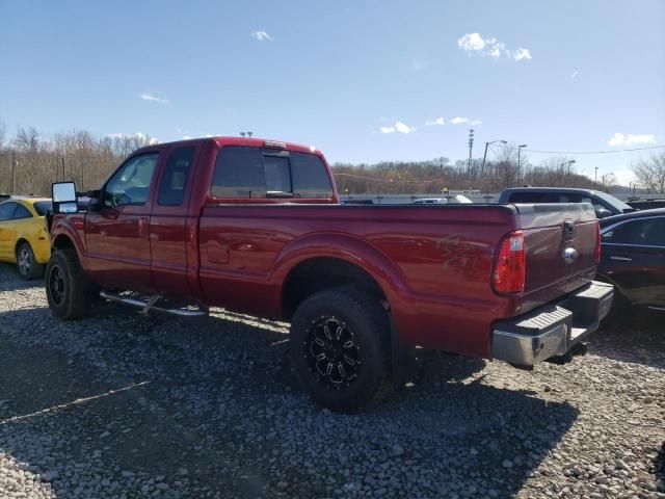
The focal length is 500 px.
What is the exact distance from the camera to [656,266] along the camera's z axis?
5.55 m

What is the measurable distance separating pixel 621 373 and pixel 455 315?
8.40 ft

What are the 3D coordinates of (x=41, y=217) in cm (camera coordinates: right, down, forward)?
(-559, -61, 951)

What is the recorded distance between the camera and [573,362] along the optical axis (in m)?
4.86

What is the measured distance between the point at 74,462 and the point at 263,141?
3.27 metres

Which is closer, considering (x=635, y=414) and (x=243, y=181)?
(x=635, y=414)

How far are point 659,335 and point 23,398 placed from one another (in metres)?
6.54

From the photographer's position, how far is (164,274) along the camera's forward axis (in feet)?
15.7

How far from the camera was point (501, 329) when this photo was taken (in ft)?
9.55

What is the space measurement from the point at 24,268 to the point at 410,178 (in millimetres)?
59365

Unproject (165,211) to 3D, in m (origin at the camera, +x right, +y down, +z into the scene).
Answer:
(-1.58, -0.36, 4.69)

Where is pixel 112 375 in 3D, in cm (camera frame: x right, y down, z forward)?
(-196, 112, 442)

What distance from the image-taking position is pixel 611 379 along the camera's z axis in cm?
443

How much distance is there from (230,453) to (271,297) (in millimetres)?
1296

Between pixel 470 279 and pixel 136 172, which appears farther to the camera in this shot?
pixel 136 172

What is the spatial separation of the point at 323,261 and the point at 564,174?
62.2 meters

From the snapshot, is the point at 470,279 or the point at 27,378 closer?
the point at 470,279

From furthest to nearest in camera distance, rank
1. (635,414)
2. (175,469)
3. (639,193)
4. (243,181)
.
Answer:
(639,193) → (243,181) → (635,414) → (175,469)

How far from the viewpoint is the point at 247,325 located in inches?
235

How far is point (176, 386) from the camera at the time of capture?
419cm

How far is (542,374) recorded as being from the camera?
178 inches

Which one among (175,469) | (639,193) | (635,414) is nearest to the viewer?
(175,469)

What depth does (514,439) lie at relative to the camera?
330 cm
